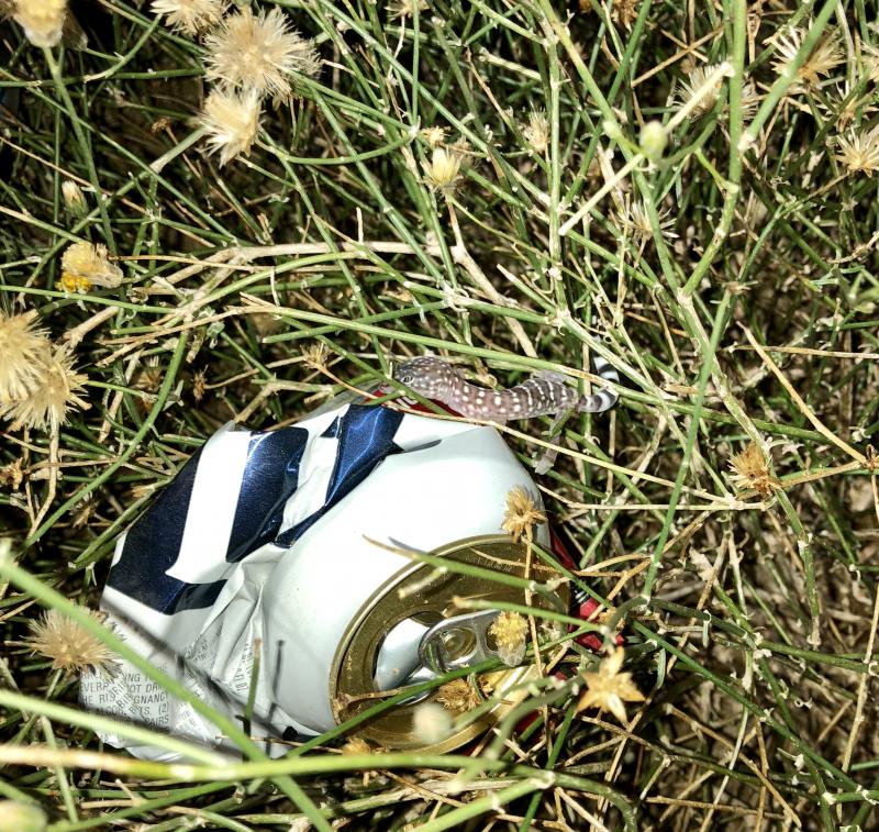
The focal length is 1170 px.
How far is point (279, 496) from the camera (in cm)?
25.8
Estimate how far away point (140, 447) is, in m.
0.286
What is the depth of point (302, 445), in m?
0.261
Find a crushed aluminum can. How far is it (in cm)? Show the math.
Location: (314, 575)
Opposite edges: (84, 677), (532, 483)
Apparent size = √((532 - 84)² + (677 - 483)²) = 488 px
Real size ≈ 10.5 cm
Distance from the camera = focal length × real size / apparent size = 1170 × 10.5 / 488 = 25.2 cm
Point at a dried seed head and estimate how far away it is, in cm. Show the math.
Location: (259, 53)
Opposite edges: (204, 46), (320, 60)
Apparent size = √((320 - 204)² + (60 - 46)²) = 117 px
Real size ≈ 2.2 cm
Distance from the camera = focal length × real size / apparent size = 1170 × 2.2 / 117 = 22.0 cm
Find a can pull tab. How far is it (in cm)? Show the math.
Location: (458, 642)
Opposite edges: (420, 659), (498, 613)
Apparent size = √((498 - 420)² + (659 - 613)²) = 91 px
Real size ≈ 1.9 cm
Distance from the camera = focal length × real size / apparent size = 1170 × 1.9 / 91 = 24.4 cm
